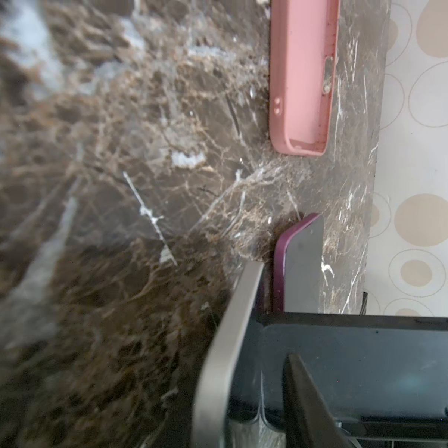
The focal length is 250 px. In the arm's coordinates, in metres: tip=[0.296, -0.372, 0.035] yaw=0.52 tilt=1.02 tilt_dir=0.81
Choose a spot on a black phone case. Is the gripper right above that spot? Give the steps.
Black phone case: at (396, 369)
Spot straight below the gripper: (199, 347)
Gap right in the picture ≈ 0.069 m
Gap up in the picture ≈ -0.027 m
Picture right, in the arm's axes = (cos(yaw), sin(yaw)) = (cos(0.52), sin(0.52)) = (0.868, 0.497)
Picture up, in the arm's axes = (-sin(yaw), cos(yaw)) = (-0.497, 0.868)
Move = gap right × picture right + gap up × picture up = 0.069 × (0.868, 0.497) + (-0.027) × (-0.497, 0.868) = (0.073, 0.011) m
New position = tip + move = (0.296, -0.372) + (0.073, 0.011) = (0.369, -0.361) m
Length of the move = √(0.073² + 0.011²) = 0.074 m
Lined up (within 0.02 m)? 0.074 ≥ 0.02, so no
